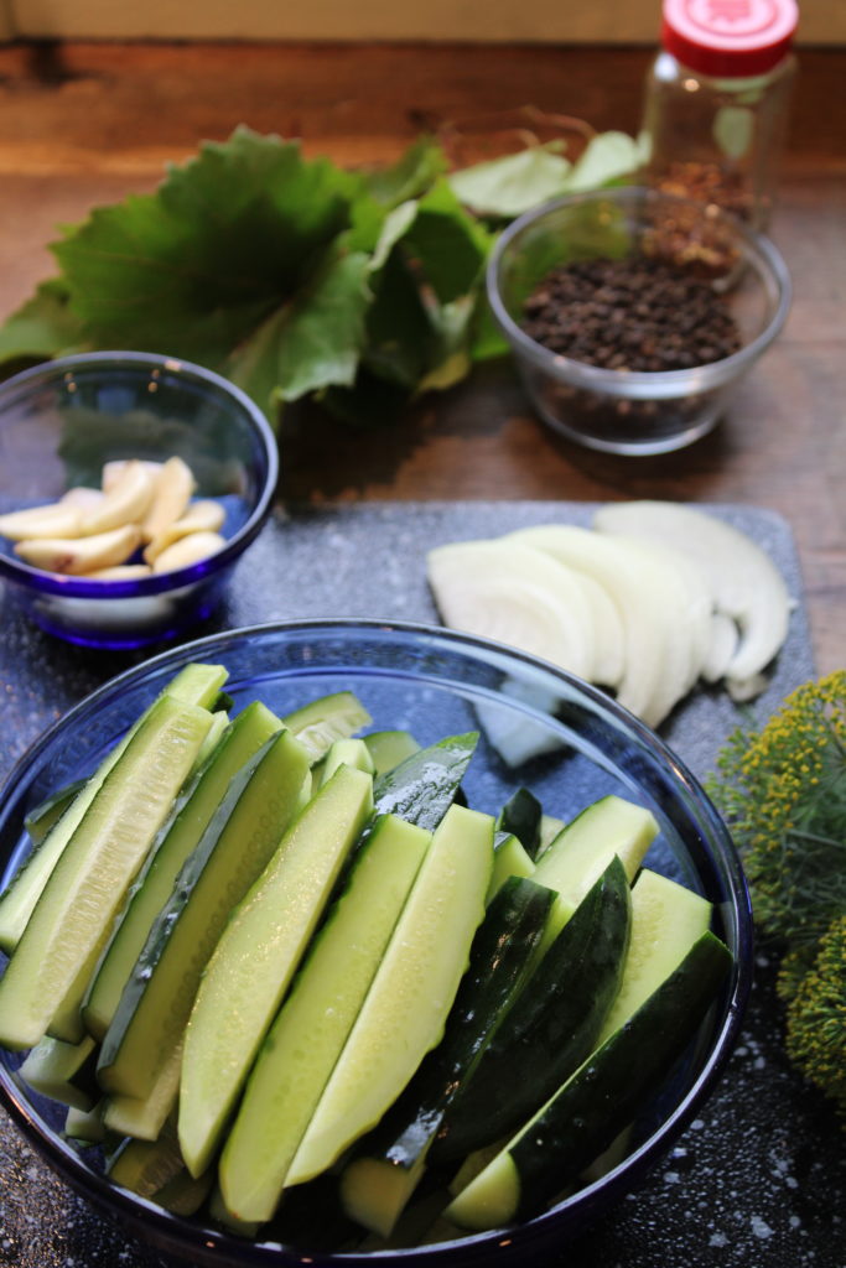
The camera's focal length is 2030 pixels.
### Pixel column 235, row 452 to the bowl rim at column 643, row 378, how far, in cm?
14.1 centimetres

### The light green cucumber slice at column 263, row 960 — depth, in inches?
18.7 inches

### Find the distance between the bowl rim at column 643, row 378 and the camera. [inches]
27.2 inches

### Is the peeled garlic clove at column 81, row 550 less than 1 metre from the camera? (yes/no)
yes

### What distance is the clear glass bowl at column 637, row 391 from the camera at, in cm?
69.7 centimetres

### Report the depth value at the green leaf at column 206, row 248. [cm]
70.8 centimetres

